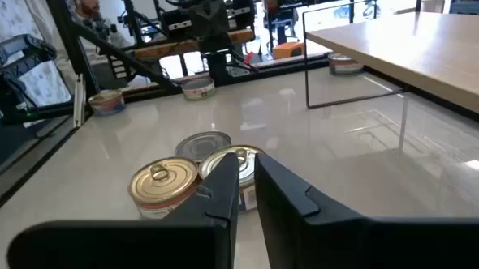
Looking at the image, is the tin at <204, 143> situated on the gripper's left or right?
To bring the tool in line with the tin at <204, 143>, nudge it left.
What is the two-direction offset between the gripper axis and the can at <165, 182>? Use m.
To line the gripper up with the can at <165, 182> in its own frame, it should move 0.081m to the left and 0.119m down.
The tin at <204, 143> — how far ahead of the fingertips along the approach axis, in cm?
The along-axis distance from the fingertips to the tin at <204, 143> works out to 31.8cm.
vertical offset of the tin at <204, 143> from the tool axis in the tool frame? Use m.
For the arm to point straight at the tin at <204, 143>, its up/down shift in the gripper frame is 0.138m down.
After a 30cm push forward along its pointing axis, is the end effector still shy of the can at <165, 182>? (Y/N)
N
